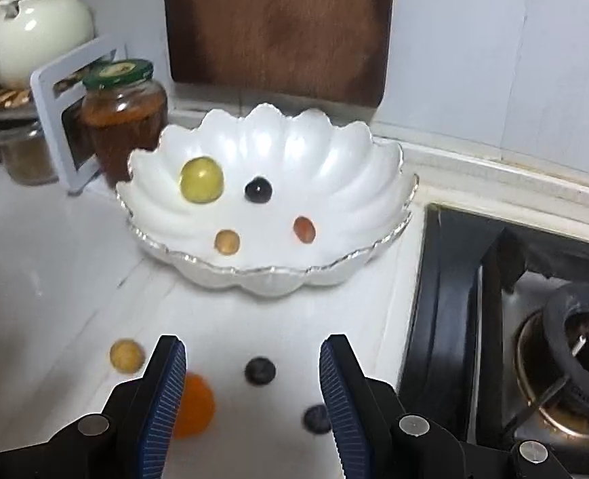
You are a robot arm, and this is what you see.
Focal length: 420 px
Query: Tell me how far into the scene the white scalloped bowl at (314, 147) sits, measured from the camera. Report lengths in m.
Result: 0.494 meters
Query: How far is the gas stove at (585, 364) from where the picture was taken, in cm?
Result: 25.3 centimeters
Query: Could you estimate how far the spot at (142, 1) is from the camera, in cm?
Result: 46.6 centimeters
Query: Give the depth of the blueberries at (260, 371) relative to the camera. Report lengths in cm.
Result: 28.9 centimeters
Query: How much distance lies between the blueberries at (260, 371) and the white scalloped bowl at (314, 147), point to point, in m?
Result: 0.293 meters
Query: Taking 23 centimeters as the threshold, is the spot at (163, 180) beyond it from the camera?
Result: Yes
